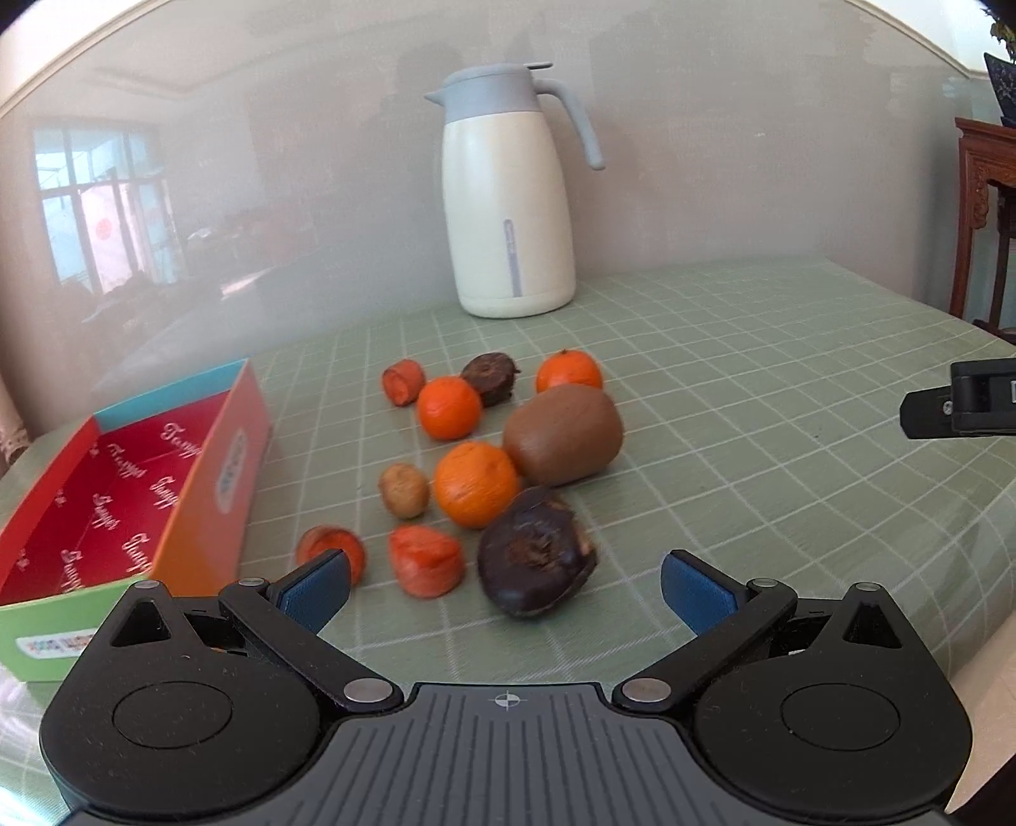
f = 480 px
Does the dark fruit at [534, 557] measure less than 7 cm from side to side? yes
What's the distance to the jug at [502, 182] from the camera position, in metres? ~0.392 m
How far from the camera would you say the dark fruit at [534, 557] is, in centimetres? ~16.7 cm
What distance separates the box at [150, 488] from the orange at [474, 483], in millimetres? ~264 mm
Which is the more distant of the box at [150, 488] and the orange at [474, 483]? the box
